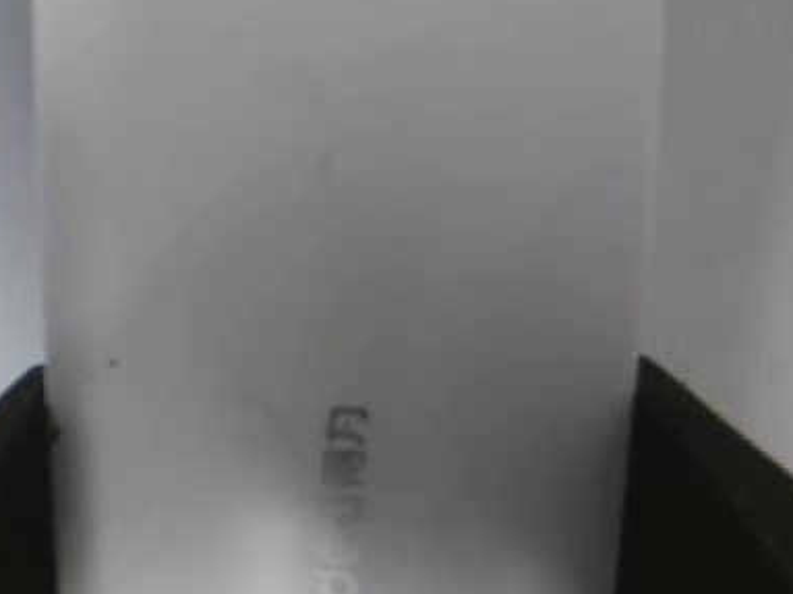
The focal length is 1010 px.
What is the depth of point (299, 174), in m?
0.096
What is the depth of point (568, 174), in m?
0.096
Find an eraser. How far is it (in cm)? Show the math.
Position in the image: (342, 294)
Opposite edges: (46, 291), (640, 291)
Apparent span = 640 - 46 = 594 px
Actual span: about 5.8 cm
Depth = focal length * actual span / apparent span = 1010 * 5.8 / 594 = 9.9 cm
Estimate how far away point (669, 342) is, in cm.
14.8
